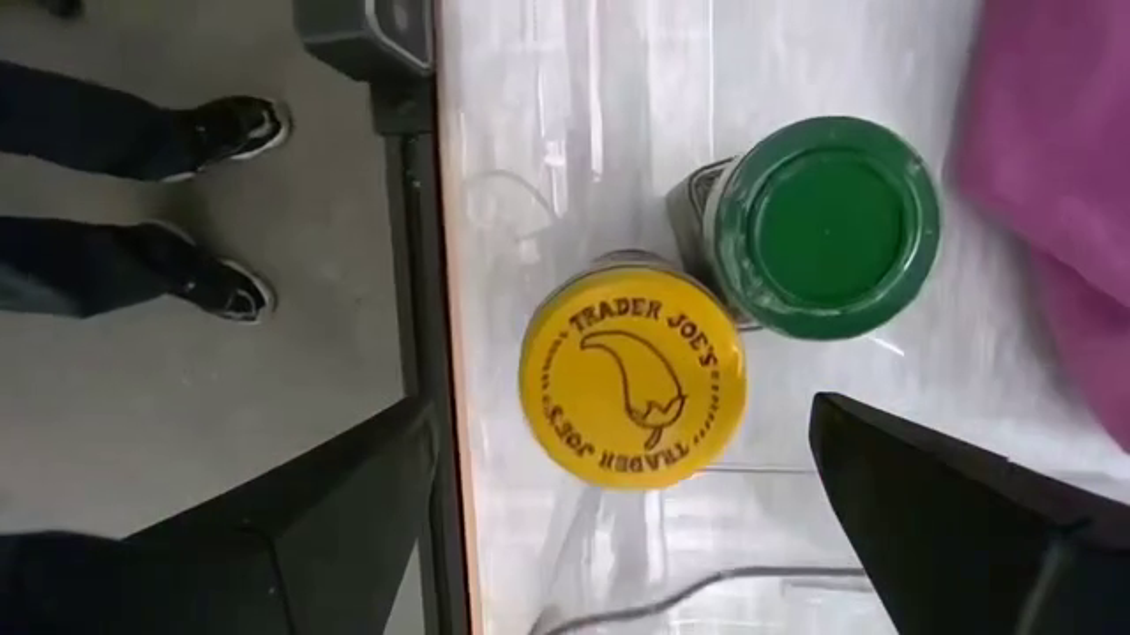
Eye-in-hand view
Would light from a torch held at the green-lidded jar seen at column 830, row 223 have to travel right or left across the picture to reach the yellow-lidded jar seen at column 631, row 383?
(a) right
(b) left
b
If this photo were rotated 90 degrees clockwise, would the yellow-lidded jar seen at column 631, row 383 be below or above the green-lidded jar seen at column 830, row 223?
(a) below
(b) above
b
